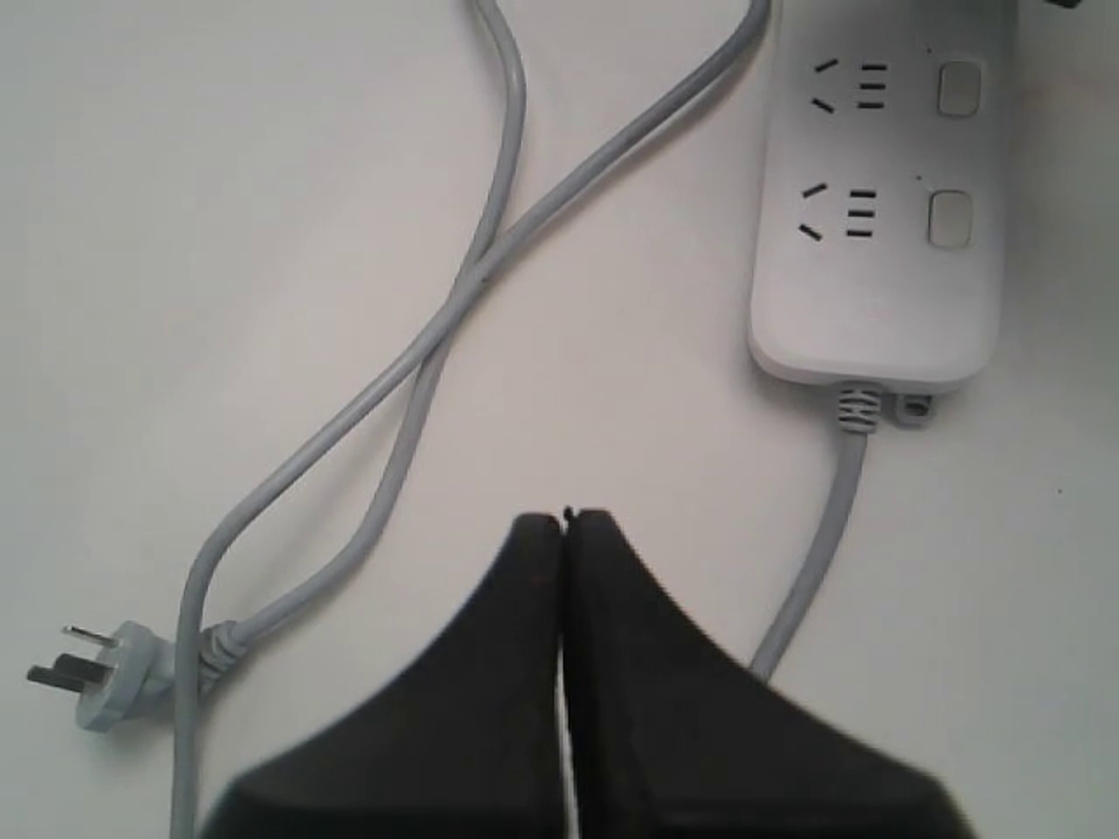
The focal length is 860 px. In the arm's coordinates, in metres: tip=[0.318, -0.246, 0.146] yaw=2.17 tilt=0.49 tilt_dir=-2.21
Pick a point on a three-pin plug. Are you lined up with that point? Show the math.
Three-pin plug: at (97, 672)
Spot straight below the gripper: (647, 529)
Offset right in the picture: about -0.181 m
Offset up in the picture: about -0.047 m
Picture right, in the arm's axes = (cos(yaw), sin(yaw)) = (cos(2.17), sin(2.17)) = (-0.564, 0.826)
Picture up, in the arm's axes = (-sin(yaw), cos(yaw)) = (-0.826, -0.564)
Move = offset right * picture right + offset up * picture up = -0.181 * (-0.564, 0.826) + (-0.047) * (-0.826, -0.564) = (0.141, -0.123) m
Goal = tip + move = (0.318, -0.246) + (0.141, -0.123) = (0.459, -0.369) m
Length of the move = sqrt(0.141^2 + (-0.123)^2) = 0.187 m
Lined up (within 0.02 m)? 0.187 >= 0.02, so no
